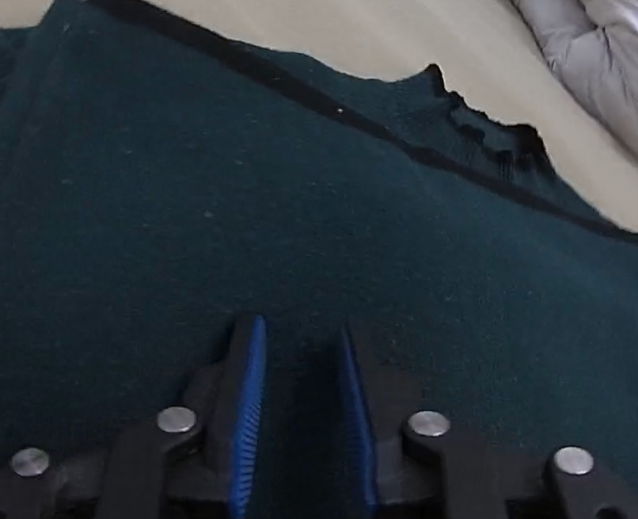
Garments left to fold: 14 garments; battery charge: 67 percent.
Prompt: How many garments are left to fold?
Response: There are 14 garments left to fold.

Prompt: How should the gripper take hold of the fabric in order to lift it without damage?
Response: Pinch a fold gently.

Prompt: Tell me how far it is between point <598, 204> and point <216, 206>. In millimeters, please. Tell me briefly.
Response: roughly 337 mm

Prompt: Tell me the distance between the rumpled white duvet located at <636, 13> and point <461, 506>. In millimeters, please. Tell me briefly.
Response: Estimated: 587 mm.

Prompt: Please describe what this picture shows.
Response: A black gripper with blue-lined fingers is positioned over a dark green piece of fabric with a black stripe, which lies on a pale surface with a rumpled light grey item in the upper right corner.

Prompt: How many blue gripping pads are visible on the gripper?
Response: Two blue pads.

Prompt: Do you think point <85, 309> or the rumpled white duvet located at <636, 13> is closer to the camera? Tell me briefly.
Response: Point <85, 309>, it seems.

